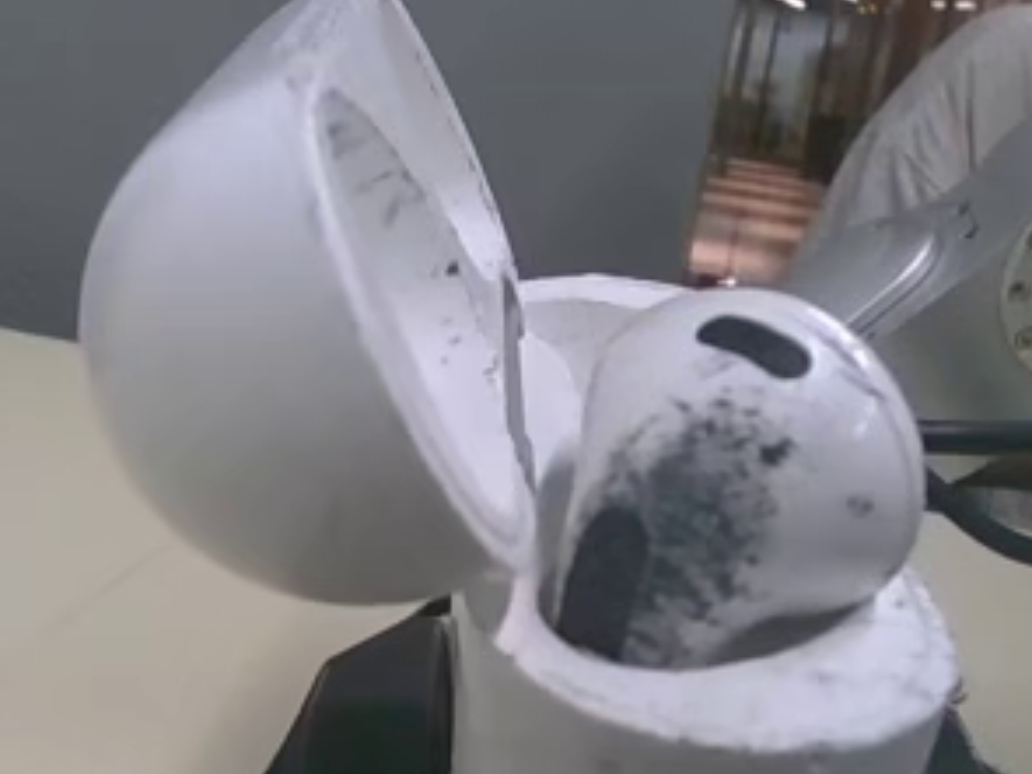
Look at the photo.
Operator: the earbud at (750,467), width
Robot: around 1.5 cm
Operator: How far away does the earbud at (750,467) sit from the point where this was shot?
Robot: around 5.8 cm
